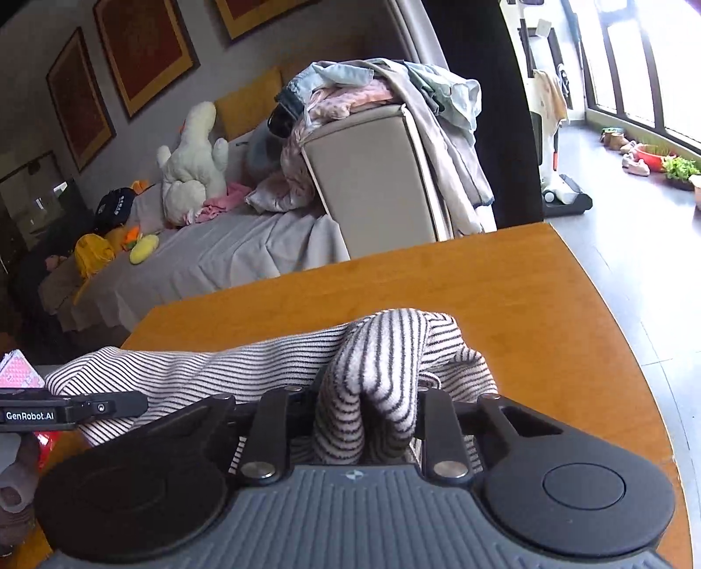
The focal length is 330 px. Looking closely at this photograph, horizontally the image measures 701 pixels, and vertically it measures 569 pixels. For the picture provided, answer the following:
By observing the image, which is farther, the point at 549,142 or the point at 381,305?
the point at 549,142

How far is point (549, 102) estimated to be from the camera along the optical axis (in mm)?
1032

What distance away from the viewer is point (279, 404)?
8.3 centimetres

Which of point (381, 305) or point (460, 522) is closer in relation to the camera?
point (460, 522)

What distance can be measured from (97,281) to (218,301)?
59.58 inches

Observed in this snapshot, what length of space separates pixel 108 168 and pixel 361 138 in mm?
2217

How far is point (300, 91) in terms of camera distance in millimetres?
599

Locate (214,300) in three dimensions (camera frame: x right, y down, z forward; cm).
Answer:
(-18.4, 0.4, 40.7)

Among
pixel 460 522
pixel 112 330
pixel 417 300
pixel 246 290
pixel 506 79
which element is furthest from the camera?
pixel 112 330

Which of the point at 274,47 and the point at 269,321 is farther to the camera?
the point at 274,47

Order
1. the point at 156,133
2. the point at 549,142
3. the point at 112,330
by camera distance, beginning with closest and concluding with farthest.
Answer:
the point at 549,142 → the point at 112,330 → the point at 156,133

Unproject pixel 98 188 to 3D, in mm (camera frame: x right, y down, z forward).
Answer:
(-1994, -849, 1876)

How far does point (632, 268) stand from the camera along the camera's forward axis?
86.6 cm

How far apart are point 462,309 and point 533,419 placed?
0.567 feet

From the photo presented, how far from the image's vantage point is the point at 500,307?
0.739 ft

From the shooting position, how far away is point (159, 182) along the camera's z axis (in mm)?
1586

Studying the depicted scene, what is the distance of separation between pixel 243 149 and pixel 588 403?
55.47 inches

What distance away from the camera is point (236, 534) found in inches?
1.55

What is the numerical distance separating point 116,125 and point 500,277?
243.3cm

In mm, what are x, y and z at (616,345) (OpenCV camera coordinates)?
(168, 31, 158)

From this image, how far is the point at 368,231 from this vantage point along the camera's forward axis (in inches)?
28.76

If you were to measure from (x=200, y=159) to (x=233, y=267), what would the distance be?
0.728m

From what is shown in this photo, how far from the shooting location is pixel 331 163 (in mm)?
659
